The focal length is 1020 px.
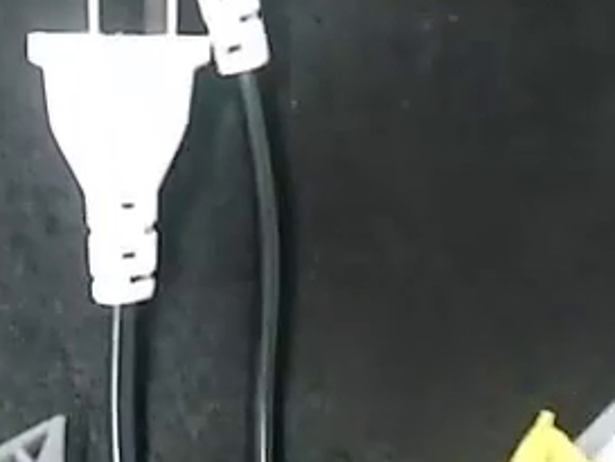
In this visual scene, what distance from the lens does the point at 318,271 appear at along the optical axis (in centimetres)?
15.0

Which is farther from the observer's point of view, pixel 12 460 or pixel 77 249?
pixel 77 249

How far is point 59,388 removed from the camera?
0.480 ft

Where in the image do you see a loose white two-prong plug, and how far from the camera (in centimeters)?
(111, 122), 13.5 centimeters

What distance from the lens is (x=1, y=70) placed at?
0.143m

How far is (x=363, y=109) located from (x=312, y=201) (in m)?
0.015

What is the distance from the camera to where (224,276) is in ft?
0.487

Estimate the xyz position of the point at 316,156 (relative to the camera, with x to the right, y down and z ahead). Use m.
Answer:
(0.001, -0.011, 0.149)

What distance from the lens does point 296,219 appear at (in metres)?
0.149

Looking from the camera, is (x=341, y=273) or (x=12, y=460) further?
(x=341, y=273)

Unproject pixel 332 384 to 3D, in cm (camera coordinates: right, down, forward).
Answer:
(0.4, 2.2, 15.1)

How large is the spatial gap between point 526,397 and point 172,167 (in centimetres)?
6.1

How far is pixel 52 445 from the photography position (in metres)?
0.113

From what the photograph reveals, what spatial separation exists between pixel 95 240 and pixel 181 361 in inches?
0.88

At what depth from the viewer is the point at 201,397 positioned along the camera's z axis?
0.149 m

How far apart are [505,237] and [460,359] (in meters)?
0.018

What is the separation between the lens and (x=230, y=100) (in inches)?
5.78
